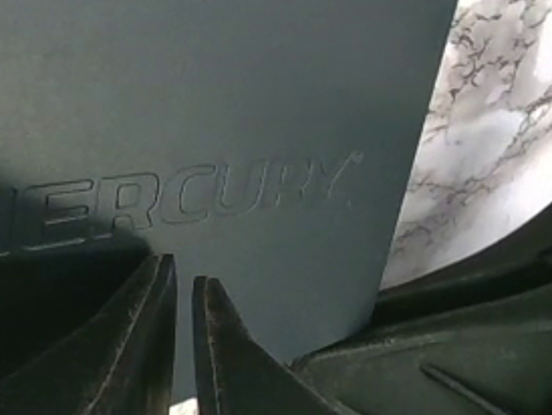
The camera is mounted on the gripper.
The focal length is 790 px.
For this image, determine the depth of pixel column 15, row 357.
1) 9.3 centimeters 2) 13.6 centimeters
2)
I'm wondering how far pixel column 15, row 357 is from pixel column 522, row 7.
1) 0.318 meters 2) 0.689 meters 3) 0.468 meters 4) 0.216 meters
4)
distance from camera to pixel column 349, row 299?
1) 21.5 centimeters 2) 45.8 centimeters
1)
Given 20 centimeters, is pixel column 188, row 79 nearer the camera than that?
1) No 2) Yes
2)
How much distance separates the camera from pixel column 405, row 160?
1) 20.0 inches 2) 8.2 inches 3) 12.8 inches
2)
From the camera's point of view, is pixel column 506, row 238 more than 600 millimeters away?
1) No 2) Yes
1)
